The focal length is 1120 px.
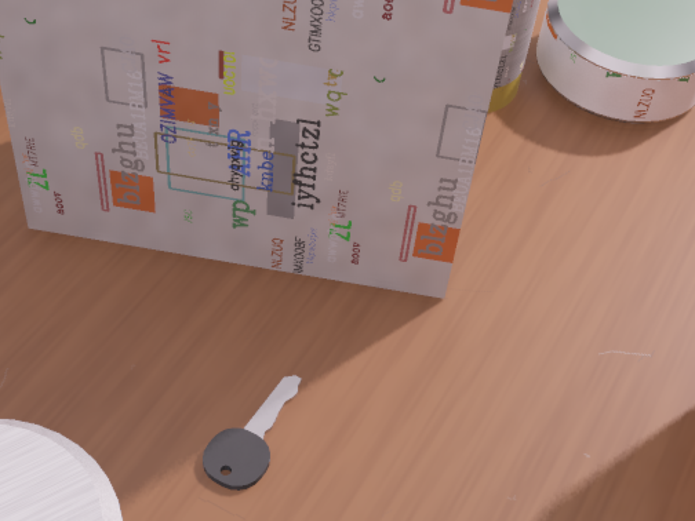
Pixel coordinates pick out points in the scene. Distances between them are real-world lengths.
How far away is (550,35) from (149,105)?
21.9cm

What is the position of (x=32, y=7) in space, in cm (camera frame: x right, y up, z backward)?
(-10.4, 8.4, -37.4)

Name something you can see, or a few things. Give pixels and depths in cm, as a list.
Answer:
- can (628,44): 51.7 cm
- key (247,443): 39.8 cm

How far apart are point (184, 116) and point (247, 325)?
0.284 ft

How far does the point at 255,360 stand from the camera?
42.5 cm

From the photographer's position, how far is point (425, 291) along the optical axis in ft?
1.477

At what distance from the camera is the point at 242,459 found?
393mm

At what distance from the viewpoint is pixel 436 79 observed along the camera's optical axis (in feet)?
1.214

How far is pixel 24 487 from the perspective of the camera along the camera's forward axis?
248 millimetres

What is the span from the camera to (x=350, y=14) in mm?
356

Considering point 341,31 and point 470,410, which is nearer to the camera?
point 341,31

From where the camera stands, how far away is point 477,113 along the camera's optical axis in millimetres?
378

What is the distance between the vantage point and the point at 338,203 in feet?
1.379

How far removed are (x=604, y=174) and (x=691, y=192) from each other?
40 mm

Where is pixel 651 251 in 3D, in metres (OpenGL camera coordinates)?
(0.131, 0.004, -0.479)

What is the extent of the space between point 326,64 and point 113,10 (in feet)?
0.234
